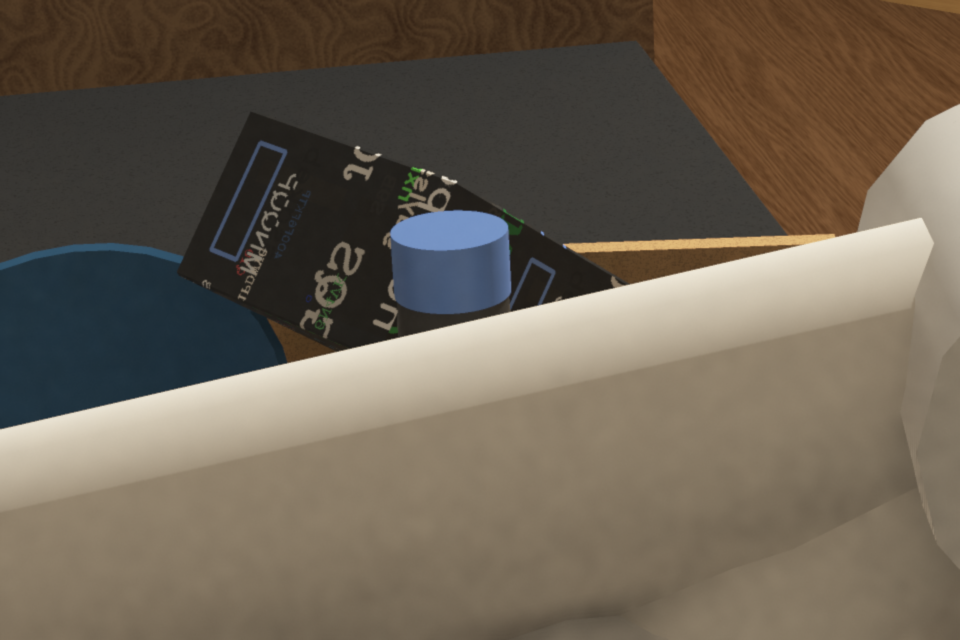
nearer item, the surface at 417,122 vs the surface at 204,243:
the surface at 204,243
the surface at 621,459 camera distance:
507 mm
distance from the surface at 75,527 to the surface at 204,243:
293 mm
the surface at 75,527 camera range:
528 mm
